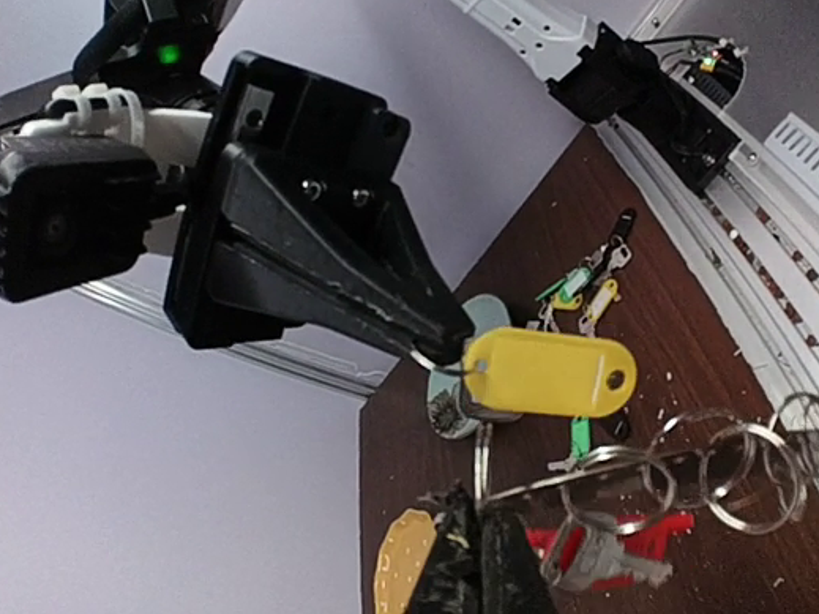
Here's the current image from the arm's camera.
Query: the depth at the yellow-tagged key seen at column 519, row 370? Give it in inches. Reply in plain English.
Result: The yellow-tagged key seen at column 519, row 370 has a depth from the camera of 5.2 inches.
Query: In the tool frame, what's the up-or-down component of the offset to the yellow-tagged key seen at column 519, row 370 from the tool axis? Give it in inches. Reply in plain English.
Result: In the gripper's frame, the yellow-tagged key seen at column 519, row 370 sits relative to its pointing line, up or down, at 0.2 inches up.
